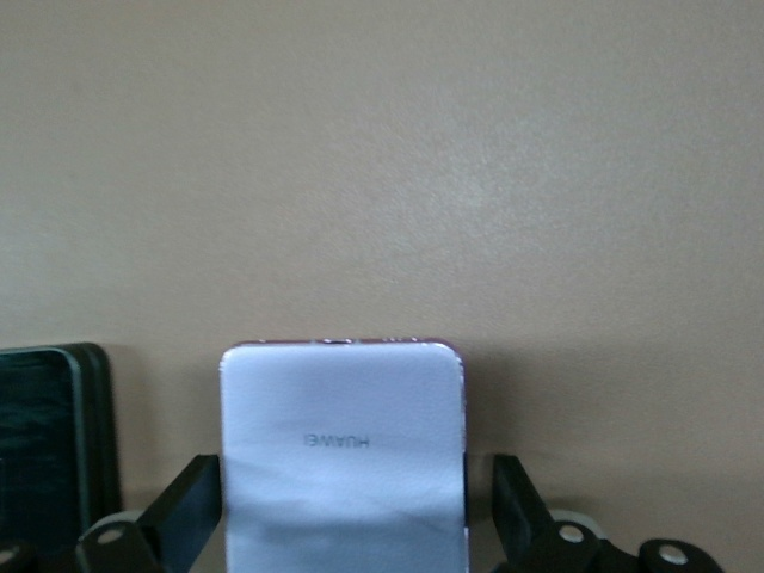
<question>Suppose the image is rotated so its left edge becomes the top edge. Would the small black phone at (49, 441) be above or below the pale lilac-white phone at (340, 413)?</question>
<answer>Above.</answer>
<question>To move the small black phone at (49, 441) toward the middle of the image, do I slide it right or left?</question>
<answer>Right.</answer>
